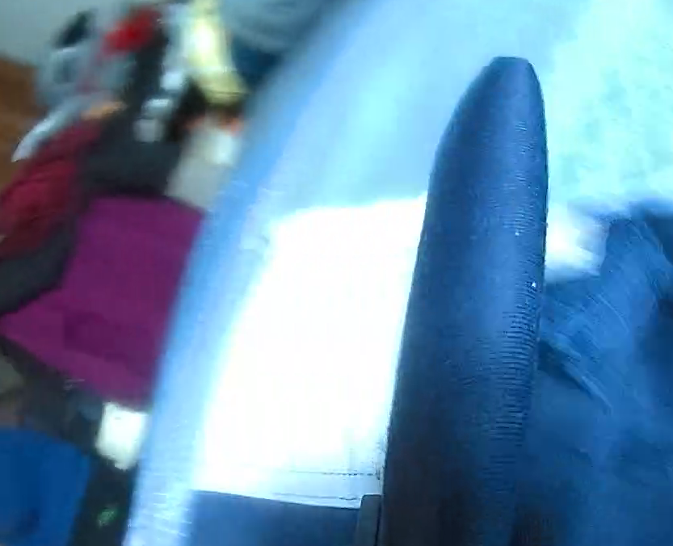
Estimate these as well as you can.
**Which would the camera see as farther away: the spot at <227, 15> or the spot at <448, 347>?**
the spot at <227, 15>

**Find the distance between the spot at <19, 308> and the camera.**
43.3 inches

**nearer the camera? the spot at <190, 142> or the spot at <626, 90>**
the spot at <626, 90>

